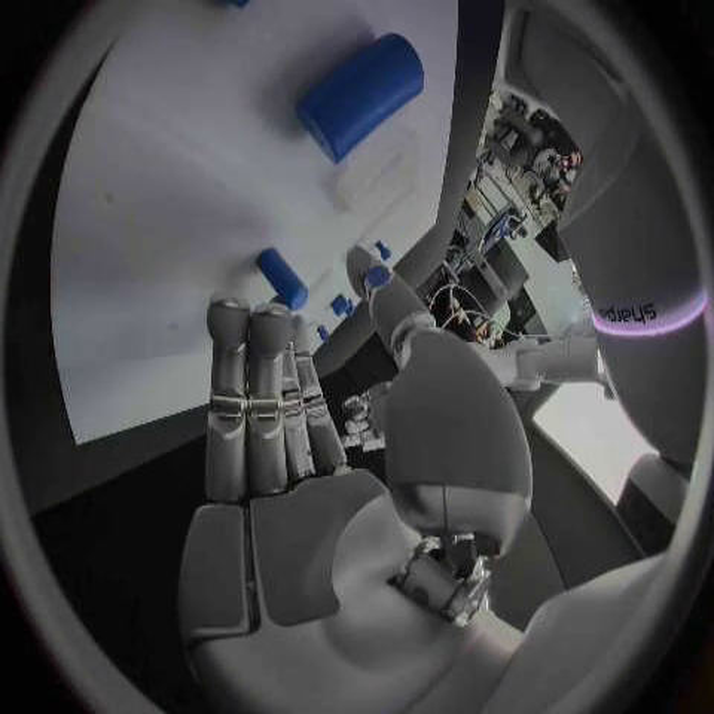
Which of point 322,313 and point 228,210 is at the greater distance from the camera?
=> point 322,313
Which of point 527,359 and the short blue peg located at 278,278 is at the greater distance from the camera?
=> point 527,359
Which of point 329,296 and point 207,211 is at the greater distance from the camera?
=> point 329,296
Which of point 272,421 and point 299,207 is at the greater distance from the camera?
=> point 299,207
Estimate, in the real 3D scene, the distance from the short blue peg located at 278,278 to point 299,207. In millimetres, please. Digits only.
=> 45
